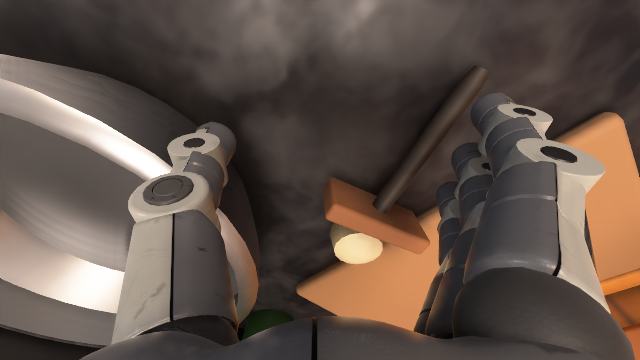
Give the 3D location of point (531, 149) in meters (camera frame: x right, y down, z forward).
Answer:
(0.069, -0.010, 0.082)

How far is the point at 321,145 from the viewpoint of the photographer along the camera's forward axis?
22.0 cm

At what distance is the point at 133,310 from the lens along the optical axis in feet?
0.21

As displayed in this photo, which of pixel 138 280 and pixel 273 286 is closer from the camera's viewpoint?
pixel 138 280

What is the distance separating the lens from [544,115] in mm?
110

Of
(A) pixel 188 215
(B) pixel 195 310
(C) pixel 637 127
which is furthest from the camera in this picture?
(C) pixel 637 127

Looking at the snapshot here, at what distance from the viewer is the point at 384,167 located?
0.23 meters

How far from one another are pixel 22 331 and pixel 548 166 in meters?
0.44

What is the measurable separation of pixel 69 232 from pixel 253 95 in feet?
0.87

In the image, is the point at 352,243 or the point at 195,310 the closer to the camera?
the point at 195,310

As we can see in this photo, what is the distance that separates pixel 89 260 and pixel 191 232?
1.092ft

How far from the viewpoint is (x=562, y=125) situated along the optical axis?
0.21 metres

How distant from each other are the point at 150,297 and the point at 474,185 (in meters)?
0.13

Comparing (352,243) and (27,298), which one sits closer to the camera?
(352,243)

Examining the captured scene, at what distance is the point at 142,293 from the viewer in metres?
0.07

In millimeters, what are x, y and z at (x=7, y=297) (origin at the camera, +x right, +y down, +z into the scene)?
(-322, 121, 259)

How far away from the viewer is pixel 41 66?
136 millimetres

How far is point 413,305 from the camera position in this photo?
1.134 ft

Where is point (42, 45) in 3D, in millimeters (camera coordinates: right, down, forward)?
(-194, -94, 176)

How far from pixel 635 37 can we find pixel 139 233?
30.6cm

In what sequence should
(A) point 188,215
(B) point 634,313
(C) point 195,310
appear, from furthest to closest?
(B) point 634,313, (A) point 188,215, (C) point 195,310

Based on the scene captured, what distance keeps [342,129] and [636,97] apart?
224 millimetres

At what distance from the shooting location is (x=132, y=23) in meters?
0.17
